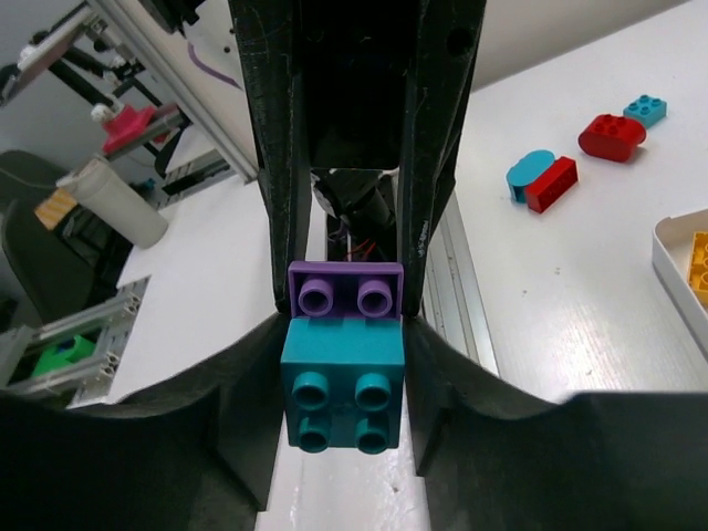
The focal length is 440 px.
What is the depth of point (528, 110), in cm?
62.5
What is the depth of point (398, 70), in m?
0.159
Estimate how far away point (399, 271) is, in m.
0.117
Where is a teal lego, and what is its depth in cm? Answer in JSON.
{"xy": [343, 365], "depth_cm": 10.9}
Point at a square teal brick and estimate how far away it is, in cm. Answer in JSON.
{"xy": [647, 110], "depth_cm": 50.0}
